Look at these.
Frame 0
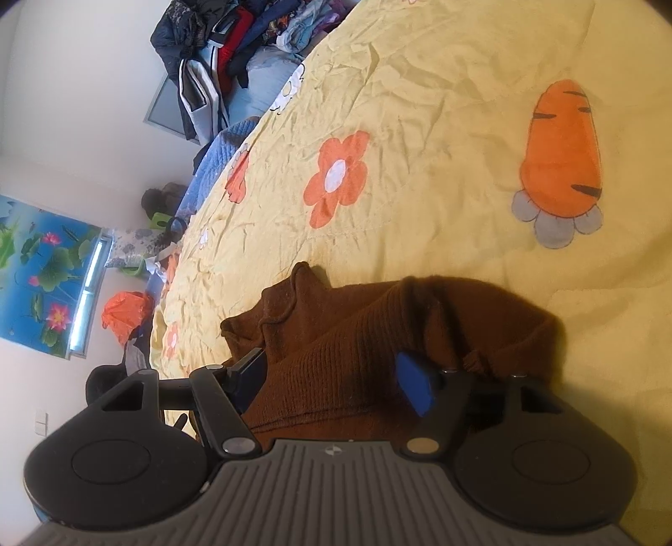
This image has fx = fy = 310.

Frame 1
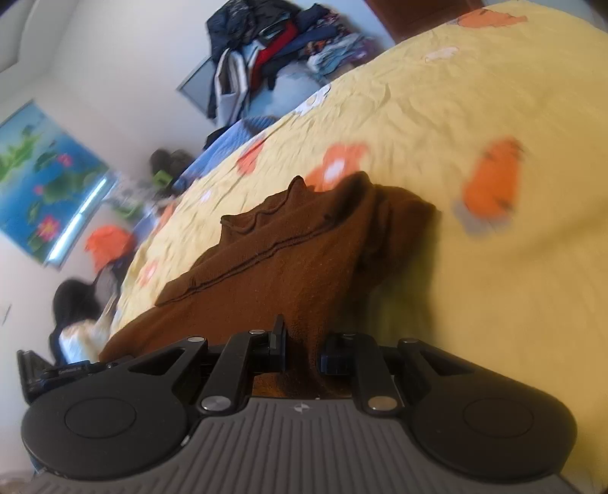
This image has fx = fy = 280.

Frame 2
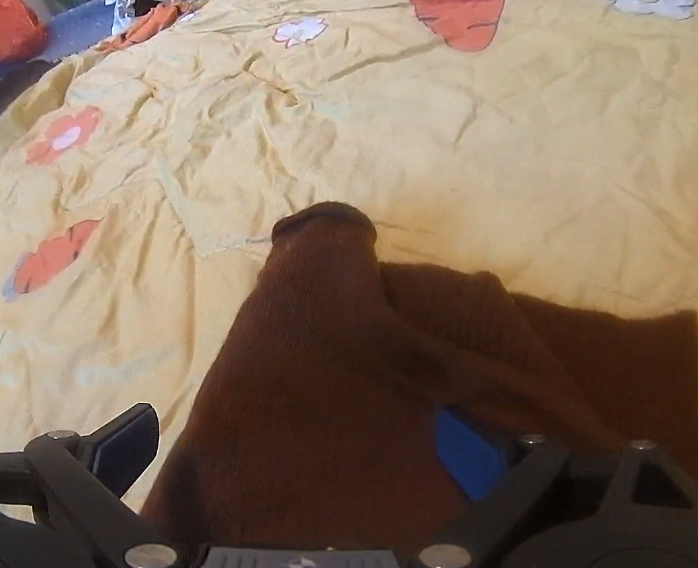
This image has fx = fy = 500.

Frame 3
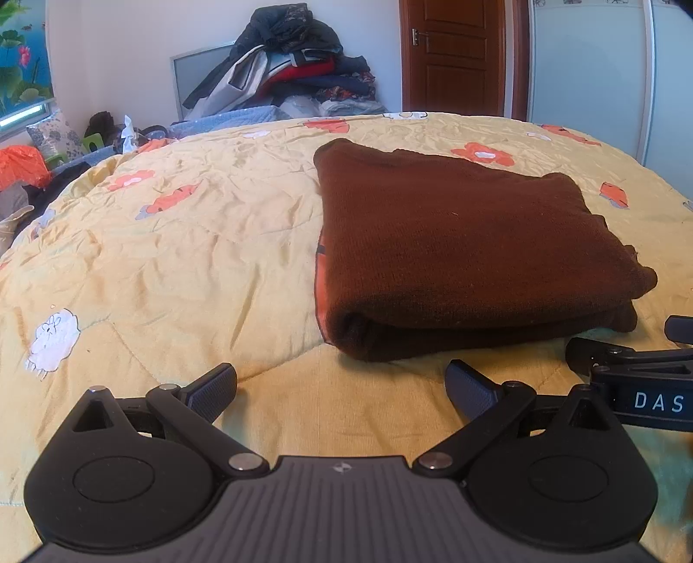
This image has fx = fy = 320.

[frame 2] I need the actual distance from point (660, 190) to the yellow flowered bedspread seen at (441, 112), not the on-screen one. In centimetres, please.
13.7 centimetres
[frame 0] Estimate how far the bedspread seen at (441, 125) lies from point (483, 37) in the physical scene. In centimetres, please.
9.3 centimetres
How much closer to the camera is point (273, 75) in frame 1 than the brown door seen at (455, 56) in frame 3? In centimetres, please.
30.5 centimetres
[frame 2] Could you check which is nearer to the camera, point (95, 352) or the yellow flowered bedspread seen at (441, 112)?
point (95, 352)
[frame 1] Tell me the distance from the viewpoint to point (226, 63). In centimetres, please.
150.6 centimetres
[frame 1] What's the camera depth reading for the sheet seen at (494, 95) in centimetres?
20.8 centimetres
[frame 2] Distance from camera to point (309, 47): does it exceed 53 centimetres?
no
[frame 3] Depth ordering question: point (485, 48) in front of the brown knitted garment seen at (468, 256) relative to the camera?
no
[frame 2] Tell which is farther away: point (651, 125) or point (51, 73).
point (51, 73)
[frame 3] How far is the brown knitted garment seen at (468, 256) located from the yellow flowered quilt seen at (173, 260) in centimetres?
21.7 centimetres
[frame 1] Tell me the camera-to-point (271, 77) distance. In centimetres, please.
164.2 centimetres
